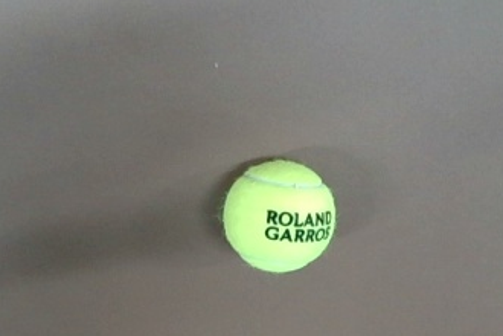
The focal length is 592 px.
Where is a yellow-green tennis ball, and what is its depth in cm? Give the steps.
Pixel: (281, 216)
Edge pixels: (236, 253), (322, 180)
Size in the image = √((322 − 236)² + (253 − 180)²) = 113 px
Physical size ≈ 6.7 cm
Depth = focal length × physical size / size in the image = 592 × 6.7 / 113 = 35.1 cm
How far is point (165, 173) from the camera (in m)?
0.380
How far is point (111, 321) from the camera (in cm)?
43.8
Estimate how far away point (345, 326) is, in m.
0.444
